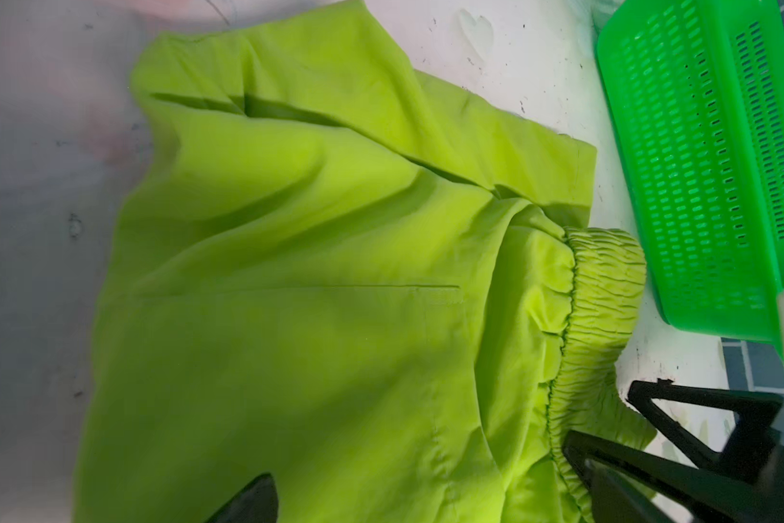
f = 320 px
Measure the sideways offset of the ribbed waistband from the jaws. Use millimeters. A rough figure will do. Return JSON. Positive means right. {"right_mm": 95}
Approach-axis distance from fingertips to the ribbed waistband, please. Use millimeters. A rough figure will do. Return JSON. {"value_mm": 83}
